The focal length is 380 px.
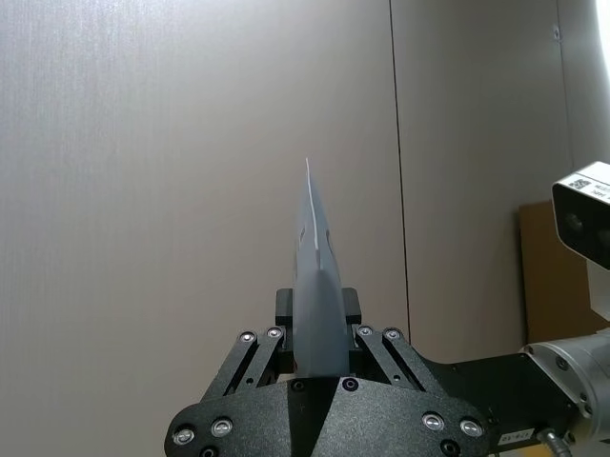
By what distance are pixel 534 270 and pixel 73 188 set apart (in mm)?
938

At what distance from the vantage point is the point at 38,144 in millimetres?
321

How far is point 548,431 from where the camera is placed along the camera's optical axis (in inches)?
7.83

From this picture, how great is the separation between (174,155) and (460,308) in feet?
1.986

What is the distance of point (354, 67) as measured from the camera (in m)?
0.599

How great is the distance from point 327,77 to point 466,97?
423mm

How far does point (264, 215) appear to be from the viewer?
0.465m

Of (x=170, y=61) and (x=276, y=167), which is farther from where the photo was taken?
(x=276, y=167)

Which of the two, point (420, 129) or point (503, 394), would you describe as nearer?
point (503, 394)

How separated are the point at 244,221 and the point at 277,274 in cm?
8.0

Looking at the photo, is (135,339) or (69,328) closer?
(69,328)

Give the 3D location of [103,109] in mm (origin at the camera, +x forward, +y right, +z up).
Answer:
(358, -193, 117)

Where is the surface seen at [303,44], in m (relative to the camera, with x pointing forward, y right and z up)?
(0.536, -0.001, 0.267)

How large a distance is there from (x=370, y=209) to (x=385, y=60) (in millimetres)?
275

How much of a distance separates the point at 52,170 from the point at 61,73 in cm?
9.1

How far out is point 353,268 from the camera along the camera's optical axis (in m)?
0.557

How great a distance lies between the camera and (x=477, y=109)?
84.8 centimetres

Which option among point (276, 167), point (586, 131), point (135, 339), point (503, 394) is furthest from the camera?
point (586, 131)

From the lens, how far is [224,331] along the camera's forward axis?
41.6 cm

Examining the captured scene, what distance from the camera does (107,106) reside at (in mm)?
360

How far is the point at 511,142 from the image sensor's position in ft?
3.129

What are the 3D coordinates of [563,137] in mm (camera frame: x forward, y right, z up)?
(1224, 856, 306)

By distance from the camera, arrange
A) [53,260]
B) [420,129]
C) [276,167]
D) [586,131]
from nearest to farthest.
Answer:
[53,260], [276,167], [420,129], [586,131]
